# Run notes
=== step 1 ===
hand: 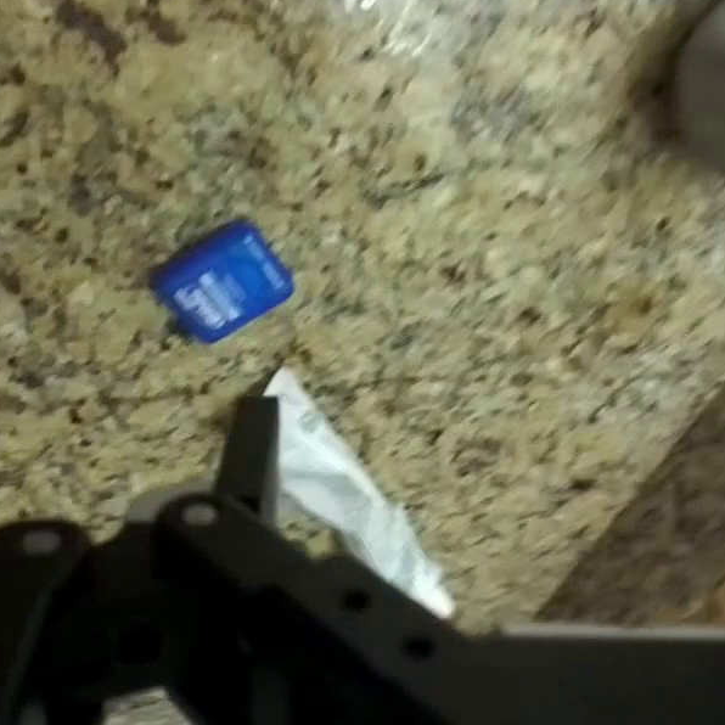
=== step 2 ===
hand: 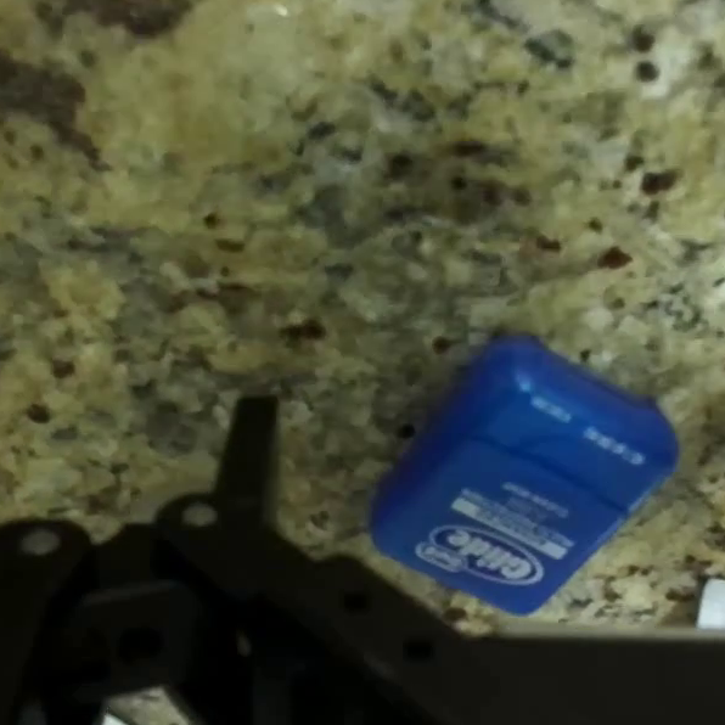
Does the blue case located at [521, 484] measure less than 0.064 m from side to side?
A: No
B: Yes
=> B: Yes
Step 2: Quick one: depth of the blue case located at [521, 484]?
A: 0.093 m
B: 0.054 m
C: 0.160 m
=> C: 0.160 m
